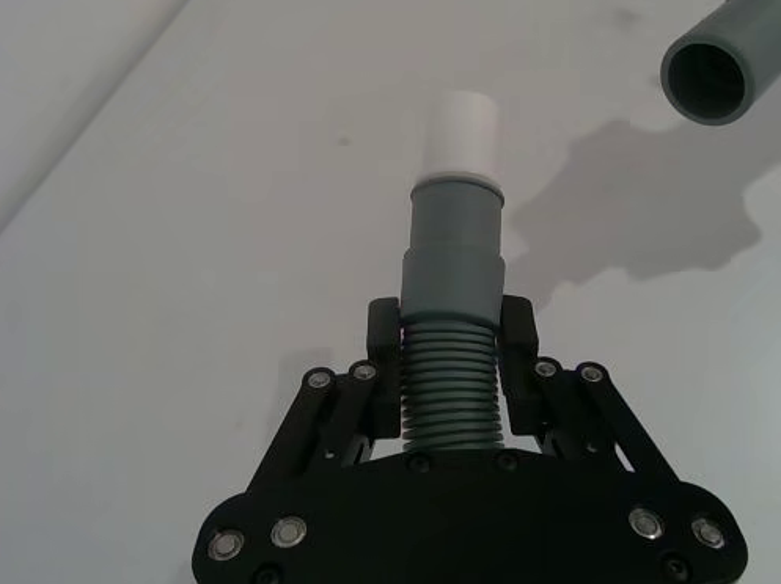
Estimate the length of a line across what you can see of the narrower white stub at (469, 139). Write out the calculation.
Real size: about 2.0 cm
Edge pixels: (426, 136), (497, 142)
Size in the image = sqrt((497 - 426)^2 + (142 - 136)^2) = 71 px
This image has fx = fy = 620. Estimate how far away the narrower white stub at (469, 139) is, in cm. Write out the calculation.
Depth = focal length * real size / size in the image = 620 * 2.0 / 71 = 17.5 cm
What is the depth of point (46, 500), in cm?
29.7
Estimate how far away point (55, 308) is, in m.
0.35
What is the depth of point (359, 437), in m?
0.13
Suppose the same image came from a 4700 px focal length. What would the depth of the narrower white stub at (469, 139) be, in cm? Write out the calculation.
Depth = focal length * real size / size in the image = 4700 * 2.0 / 71 = 132.4 cm
